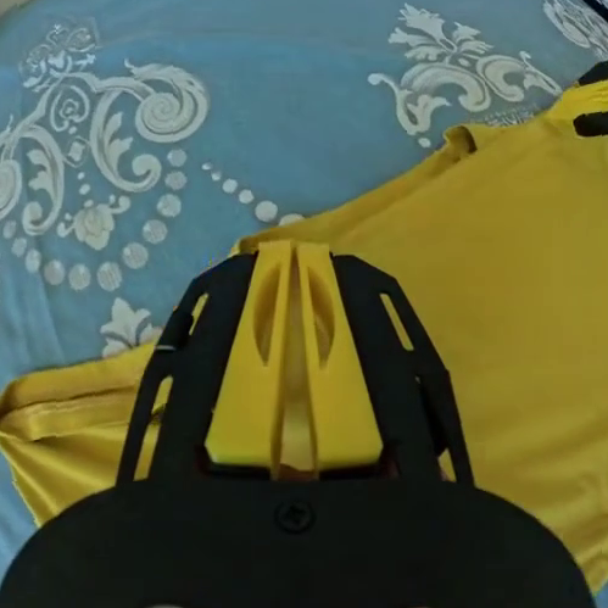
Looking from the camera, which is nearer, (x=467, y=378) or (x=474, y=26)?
(x=467, y=378)

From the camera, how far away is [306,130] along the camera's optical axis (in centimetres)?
30.6

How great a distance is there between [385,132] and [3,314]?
16.67 inches

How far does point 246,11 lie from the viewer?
0.326m

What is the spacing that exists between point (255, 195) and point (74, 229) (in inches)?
6.92

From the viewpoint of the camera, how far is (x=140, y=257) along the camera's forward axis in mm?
274

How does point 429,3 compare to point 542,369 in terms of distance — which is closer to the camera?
point 542,369

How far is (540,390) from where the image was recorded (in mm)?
266

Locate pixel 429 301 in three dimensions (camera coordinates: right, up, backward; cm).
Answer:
(10.4, 0.1, -27.3)

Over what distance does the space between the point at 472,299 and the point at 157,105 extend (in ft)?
1.190

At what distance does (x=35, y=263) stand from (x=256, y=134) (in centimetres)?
25.0

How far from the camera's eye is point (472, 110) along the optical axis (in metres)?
0.330

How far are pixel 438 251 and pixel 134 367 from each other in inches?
10.58

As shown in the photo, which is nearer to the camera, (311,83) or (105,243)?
(105,243)

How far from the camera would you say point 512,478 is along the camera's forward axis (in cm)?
24.5

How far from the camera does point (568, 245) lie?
298 millimetres

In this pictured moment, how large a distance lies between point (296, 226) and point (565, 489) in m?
0.344

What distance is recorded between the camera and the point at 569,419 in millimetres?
259

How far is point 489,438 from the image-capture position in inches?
10.03

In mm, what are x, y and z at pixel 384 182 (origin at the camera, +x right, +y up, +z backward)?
(77, 114, -304)

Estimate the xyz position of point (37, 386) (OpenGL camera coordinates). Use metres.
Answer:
(-0.231, -0.080, -0.242)
